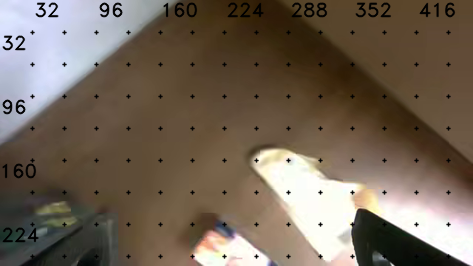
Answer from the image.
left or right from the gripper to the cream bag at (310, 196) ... right
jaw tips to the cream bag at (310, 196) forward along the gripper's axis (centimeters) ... 30
